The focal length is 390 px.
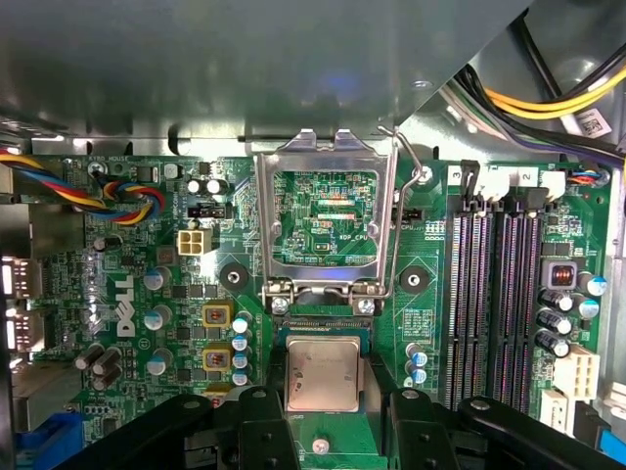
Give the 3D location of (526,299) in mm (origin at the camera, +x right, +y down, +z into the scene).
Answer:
(88, 23, 157)

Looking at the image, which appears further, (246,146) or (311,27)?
(246,146)

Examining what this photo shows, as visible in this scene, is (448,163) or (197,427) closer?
(197,427)

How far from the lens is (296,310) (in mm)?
161

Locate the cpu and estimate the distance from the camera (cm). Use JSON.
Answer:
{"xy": [322, 375], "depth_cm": 15.6}

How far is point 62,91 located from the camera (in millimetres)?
96

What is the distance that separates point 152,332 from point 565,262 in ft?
0.57

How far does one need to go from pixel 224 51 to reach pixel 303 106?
4.1 cm

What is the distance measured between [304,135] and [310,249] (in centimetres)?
5.1

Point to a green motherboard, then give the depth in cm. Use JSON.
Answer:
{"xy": [430, 294], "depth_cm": 16.1}

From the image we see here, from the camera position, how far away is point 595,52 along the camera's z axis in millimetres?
161

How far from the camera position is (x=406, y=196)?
0.16 metres

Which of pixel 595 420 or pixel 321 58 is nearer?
pixel 321 58

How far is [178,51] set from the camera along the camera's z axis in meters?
0.07

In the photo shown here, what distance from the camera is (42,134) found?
6.18 inches

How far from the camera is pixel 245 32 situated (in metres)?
0.06

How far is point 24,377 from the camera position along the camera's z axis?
0.15 meters

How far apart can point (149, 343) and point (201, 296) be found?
31mm

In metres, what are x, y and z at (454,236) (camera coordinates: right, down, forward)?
(0.059, -0.002, 0.158)
